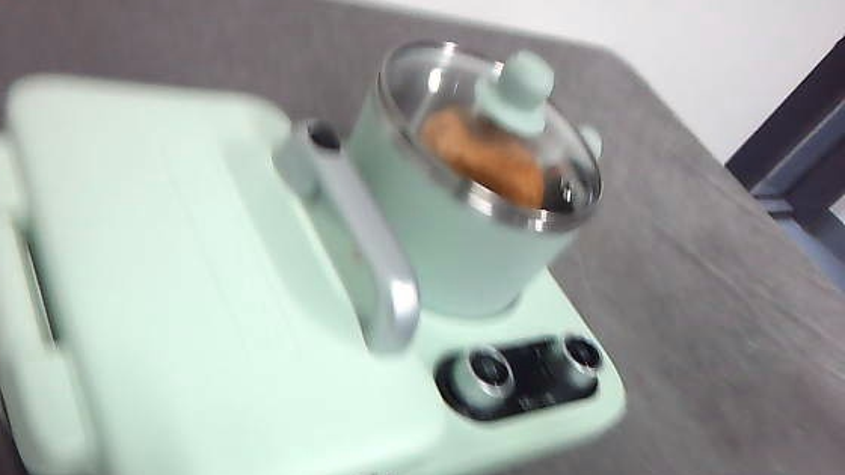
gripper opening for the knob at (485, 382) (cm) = 3.6
